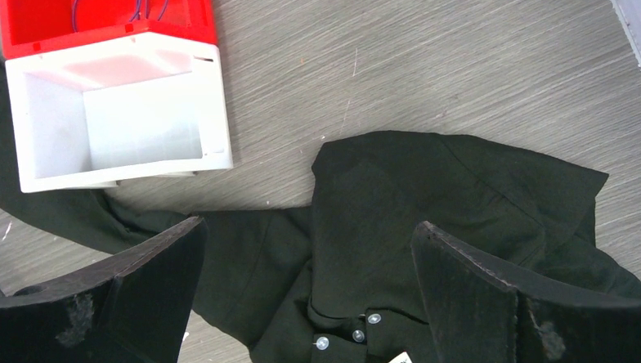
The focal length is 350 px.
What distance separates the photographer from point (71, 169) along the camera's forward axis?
1.166ft

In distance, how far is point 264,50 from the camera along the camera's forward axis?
0.367 meters

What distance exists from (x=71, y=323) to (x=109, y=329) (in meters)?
0.014

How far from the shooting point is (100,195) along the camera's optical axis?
0.363 metres

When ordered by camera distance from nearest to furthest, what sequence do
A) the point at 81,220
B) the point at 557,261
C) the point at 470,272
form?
1. the point at 470,272
2. the point at 557,261
3. the point at 81,220

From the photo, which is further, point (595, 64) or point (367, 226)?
point (595, 64)

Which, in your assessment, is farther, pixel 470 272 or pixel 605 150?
pixel 605 150

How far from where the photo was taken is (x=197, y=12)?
1.092ft

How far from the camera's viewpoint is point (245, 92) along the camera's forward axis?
0.369 m

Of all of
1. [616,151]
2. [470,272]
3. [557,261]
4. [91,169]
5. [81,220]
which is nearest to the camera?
[470,272]

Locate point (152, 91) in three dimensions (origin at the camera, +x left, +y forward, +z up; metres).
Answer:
(0.181, 0.377, 0.097)

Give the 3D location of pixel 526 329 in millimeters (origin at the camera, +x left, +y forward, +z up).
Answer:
(-42, 71, -30)

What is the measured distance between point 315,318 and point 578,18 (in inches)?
14.73

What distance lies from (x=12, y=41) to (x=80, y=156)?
117 millimetres

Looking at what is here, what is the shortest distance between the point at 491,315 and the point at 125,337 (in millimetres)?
90

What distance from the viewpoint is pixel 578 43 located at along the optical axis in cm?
33.7

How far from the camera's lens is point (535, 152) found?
12.27 inches

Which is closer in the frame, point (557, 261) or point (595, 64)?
point (557, 261)

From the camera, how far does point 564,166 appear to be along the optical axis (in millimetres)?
307

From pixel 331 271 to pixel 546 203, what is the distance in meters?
0.192

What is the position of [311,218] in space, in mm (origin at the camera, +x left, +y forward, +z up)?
(8, 314, -33)

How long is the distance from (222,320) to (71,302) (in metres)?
0.301

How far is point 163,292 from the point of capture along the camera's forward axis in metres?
0.108
